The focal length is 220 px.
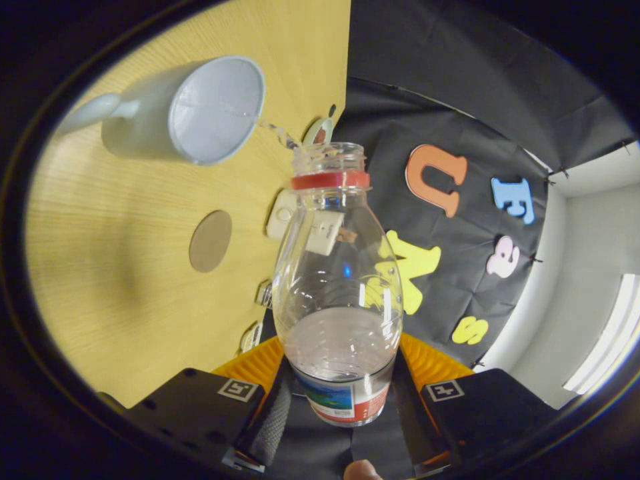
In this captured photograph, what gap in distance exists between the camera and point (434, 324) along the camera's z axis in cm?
87.6

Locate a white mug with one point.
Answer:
[203, 110]

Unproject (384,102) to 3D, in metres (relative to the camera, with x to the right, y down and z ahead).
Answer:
(0.268, -0.727, 0.776)

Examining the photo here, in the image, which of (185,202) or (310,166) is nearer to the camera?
(310,166)

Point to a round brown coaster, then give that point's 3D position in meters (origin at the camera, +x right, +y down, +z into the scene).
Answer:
[210,241], at (-0.206, 0.000, 0.374)

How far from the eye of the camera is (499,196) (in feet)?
2.749

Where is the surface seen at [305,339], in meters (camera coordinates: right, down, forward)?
(-0.008, 0.050, 0.088)

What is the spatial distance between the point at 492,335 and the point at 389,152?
1354 mm

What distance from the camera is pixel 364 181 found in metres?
0.088

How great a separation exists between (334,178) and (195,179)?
28.4 centimetres

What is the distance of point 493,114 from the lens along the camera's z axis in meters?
0.603

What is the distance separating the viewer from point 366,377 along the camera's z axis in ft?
0.275

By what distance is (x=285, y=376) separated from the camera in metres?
0.091

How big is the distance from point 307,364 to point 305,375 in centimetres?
1.1

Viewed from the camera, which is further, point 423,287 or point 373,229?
point 423,287

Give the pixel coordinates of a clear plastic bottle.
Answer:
(337,280)

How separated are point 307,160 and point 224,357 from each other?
72.1 centimetres

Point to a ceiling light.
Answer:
(610, 333)

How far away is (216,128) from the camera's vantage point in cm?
12.0

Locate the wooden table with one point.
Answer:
(110, 300)

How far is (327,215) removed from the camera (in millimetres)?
86

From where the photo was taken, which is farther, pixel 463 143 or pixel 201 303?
pixel 463 143
